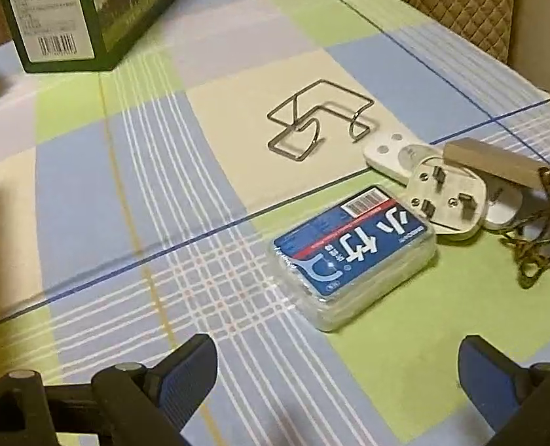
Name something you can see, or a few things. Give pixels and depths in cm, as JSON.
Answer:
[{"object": "plug", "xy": [447, 201], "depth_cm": 28.3}, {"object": "blue pack", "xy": [354, 254], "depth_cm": 25.6}, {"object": "table", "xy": [103, 225], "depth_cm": 32.9}]

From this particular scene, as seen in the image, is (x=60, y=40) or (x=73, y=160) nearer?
(x=73, y=160)

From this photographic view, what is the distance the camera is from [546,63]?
2.867 ft

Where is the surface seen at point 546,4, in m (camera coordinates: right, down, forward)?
(0.532, -0.448, 0.803)

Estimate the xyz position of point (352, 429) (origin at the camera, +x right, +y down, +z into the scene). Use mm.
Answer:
(36, 101, 222)

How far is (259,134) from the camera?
0.381 m

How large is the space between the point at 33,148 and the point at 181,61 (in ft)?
0.566

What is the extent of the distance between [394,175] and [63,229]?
0.237 meters

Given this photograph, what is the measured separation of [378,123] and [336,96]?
0.166 ft

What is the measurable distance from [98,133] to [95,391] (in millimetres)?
349

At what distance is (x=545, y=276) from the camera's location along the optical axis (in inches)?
10.52

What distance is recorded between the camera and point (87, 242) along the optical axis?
32.0 cm

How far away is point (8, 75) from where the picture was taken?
50.1 cm

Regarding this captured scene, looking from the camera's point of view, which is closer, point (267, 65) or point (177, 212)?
point (177, 212)

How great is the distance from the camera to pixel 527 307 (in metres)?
0.255

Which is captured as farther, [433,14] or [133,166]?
[433,14]

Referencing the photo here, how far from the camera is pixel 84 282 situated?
0.973 feet

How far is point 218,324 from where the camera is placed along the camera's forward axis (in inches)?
10.62
